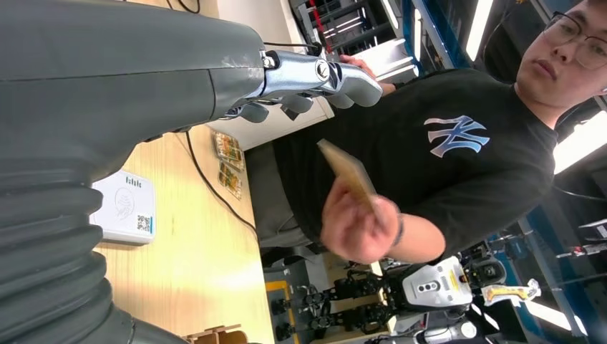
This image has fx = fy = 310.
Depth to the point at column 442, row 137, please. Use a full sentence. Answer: The range from the camera to the point at column 442, row 137 is 62.2 cm.
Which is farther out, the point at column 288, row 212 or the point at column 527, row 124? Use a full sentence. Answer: Between the point at column 288, row 212 and the point at column 527, row 124, the object deeper in the scene is the point at column 288, row 212.
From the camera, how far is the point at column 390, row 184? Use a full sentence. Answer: In camera coordinates, the point at column 390, row 184 has a depth of 64.1 cm.
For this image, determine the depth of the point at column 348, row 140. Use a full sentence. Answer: Looking through the camera, the point at column 348, row 140 is about 70.3 cm away.
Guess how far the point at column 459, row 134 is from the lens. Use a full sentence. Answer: In this image, the depth of the point at column 459, row 134 is roughly 61.3 cm.
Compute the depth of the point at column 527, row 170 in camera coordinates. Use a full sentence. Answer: The point at column 527, row 170 lies at roughly 56.3 cm from the camera.
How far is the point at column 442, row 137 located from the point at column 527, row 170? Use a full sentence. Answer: The distance separating the point at column 442, row 137 and the point at column 527, row 170 is roughly 16.0 cm.
